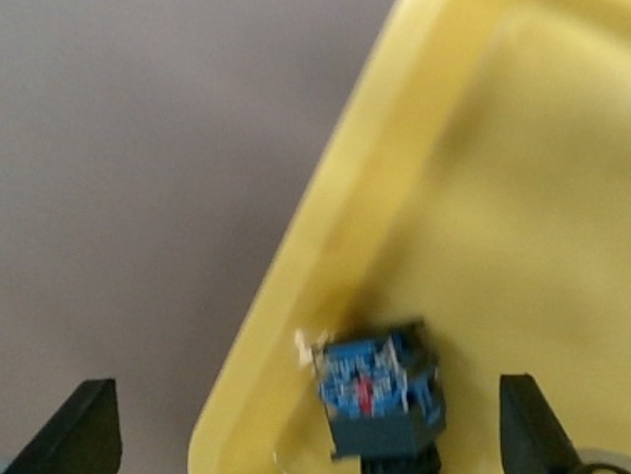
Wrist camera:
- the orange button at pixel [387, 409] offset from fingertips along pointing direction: 4.8 cm.
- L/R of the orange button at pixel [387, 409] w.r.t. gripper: Right.
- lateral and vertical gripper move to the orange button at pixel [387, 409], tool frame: Right by 2.3 cm, down by 3.2 cm.
